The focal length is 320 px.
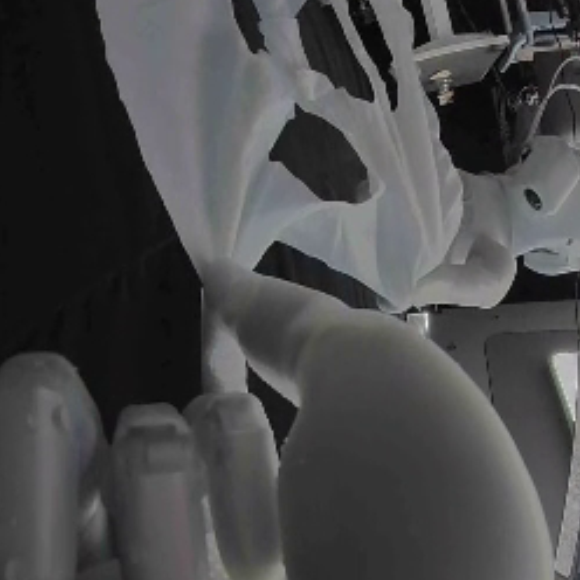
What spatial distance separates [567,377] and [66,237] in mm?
2332

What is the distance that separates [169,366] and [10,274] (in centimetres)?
30.3

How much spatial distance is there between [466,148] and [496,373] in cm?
130.7

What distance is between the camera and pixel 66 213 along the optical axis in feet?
1.325

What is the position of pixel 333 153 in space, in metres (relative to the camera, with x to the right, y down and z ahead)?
(0.190, -0.495, 1.390)

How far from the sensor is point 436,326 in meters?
2.493

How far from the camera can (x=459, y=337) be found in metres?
2.257

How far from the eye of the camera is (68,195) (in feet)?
1.339

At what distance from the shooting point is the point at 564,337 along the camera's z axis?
1.722m

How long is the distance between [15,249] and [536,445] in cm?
210.3

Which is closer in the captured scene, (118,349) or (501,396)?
(118,349)

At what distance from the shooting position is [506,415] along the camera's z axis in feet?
5.131

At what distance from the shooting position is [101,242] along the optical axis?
0.455 m

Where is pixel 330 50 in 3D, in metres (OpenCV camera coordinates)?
(0.207, -1.008, 1.512)

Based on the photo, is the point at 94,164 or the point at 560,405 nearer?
the point at 94,164

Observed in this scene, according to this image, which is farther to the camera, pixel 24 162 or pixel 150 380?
pixel 150 380

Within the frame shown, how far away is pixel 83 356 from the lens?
1.316 ft
